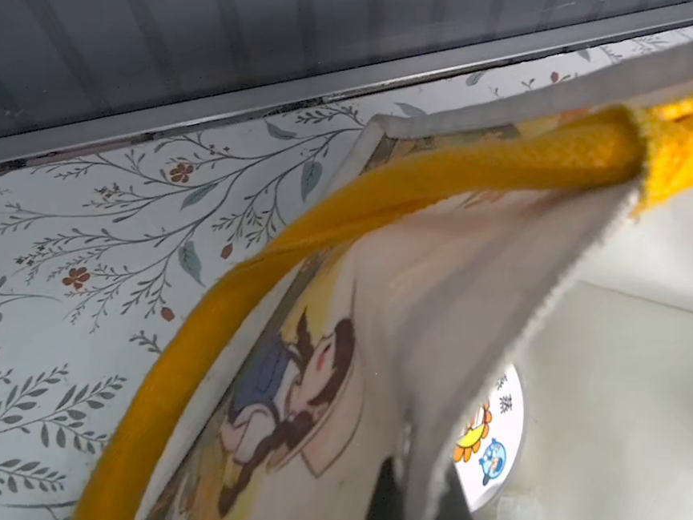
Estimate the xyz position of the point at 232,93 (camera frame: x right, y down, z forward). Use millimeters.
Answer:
(-92, -131, 448)

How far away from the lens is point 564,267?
8.5 cm

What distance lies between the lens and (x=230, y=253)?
0.390 metres

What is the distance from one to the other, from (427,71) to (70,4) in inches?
10.50

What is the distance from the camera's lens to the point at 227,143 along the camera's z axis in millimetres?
421

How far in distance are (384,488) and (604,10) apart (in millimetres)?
524

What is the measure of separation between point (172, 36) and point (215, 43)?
0.102ft

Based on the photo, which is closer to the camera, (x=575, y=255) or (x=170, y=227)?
(x=575, y=255)

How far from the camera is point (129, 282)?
1.261 feet

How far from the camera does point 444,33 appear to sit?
0.455 metres

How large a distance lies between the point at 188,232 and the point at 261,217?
5.0 cm

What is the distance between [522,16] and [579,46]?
2.37 inches

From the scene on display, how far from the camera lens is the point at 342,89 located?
448 mm

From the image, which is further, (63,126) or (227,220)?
(63,126)

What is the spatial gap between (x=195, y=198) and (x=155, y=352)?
0.339 feet

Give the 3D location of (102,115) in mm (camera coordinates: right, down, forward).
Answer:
(-197, -113, 459)

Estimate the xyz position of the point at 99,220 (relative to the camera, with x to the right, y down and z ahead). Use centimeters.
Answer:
(-16.9, -2.9, 40.0)

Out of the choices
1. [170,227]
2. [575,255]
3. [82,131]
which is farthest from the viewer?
[82,131]

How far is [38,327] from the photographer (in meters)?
0.376

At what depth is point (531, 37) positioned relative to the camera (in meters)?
0.466

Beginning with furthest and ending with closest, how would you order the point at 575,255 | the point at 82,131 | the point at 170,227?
the point at 82,131 > the point at 170,227 > the point at 575,255

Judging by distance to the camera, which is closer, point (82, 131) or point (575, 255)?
point (575, 255)

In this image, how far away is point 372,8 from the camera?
414mm
